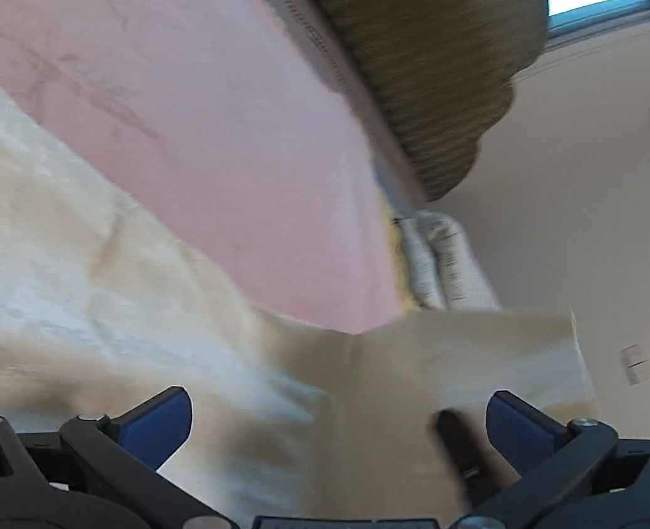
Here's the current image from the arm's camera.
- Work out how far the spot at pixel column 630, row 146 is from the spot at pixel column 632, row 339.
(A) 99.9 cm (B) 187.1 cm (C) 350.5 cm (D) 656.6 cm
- (A)
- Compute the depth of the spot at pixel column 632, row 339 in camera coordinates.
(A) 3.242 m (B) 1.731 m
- (B)
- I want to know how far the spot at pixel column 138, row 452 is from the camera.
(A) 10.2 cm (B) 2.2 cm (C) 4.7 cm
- (A)
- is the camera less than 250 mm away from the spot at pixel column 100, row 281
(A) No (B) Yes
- (B)
